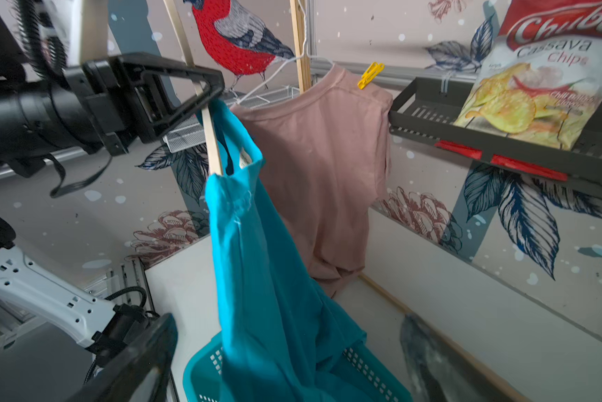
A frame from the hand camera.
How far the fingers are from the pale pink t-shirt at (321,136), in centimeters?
~42.0 centimeters
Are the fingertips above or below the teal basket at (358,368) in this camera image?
above
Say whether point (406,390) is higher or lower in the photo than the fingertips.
lower
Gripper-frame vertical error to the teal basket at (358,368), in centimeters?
down: 34.9 centimeters
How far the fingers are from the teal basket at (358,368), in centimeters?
~40.8 centimeters
